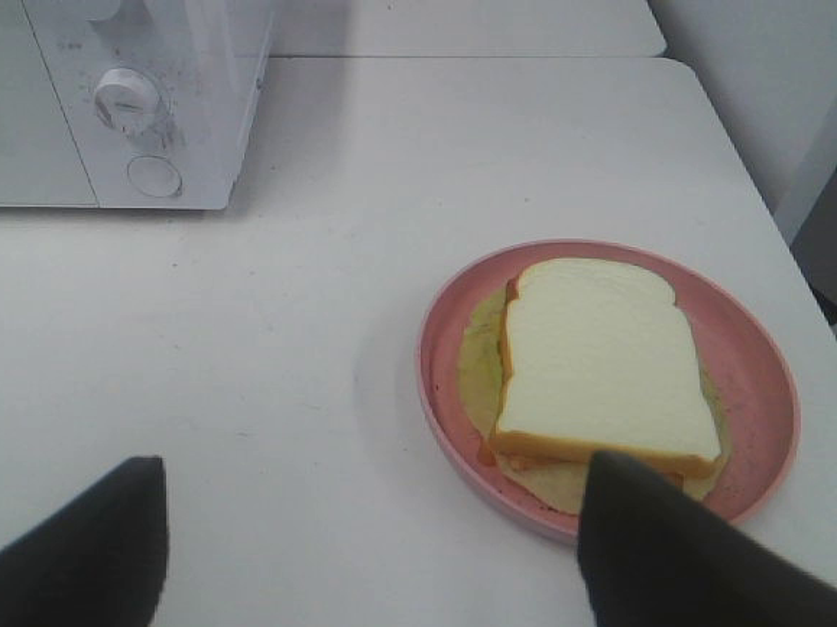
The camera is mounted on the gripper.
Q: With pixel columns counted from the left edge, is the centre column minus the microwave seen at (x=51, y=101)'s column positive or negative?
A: positive
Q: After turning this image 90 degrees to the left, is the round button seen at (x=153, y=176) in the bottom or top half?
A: bottom
